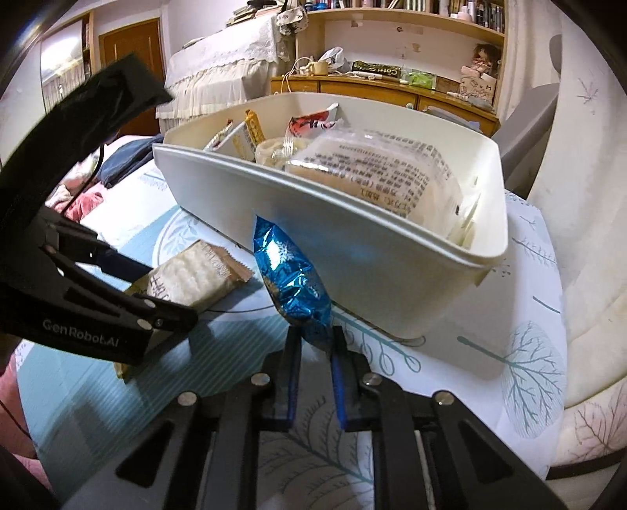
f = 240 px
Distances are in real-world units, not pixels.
Q1. What's the spatial distance between the point at (x=470, y=330) and the point at (x=298, y=237)?
A1. 13.9 cm

Q2. Judging from the image, how far is the point at (x=257, y=367) from the point at (x=340, y=384)?
A2. 7.4 cm

Q3. Which one is deeper in the image, the point at (x=340, y=384) or the point at (x=165, y=195)?
A3. the point at (x=165, y=195)

Q4. What's the camera's distance to the point at (x=470, y=330)?
A4. 14.6 cm

Q5. How far does the point at (x=150, y=256) lie from the point of view of this shot?
A5. 19.9 cm

Q6. Quick one: depth of the point at (x=348, y=182)?
A6. 11.3 cm

Q7. Range to the point at (x=257, y=367)?
A7. 13.5 cm

